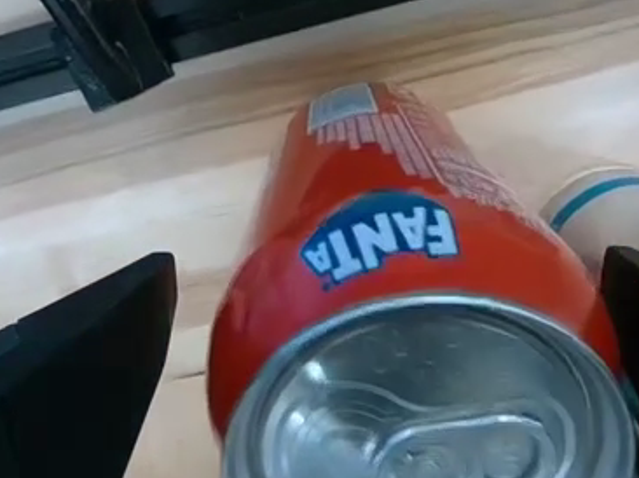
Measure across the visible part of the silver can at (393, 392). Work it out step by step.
Physical size ≈ 4.9 cm
Edges: (247, 392), (618, 392)
Apparent size = 618 - 247 = 371 px
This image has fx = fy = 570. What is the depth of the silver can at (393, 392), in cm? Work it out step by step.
Depth = focal length × physical size / apparent size = 570 × 4.9 / 371 = 7.5 cm
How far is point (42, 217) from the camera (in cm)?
19.7
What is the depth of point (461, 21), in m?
0.176
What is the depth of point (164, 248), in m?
0.201
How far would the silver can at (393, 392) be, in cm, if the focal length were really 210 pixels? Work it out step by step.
Depth = focal length × physical size / apparent size = 210 × 4.9 / 371 = 2.8 cm
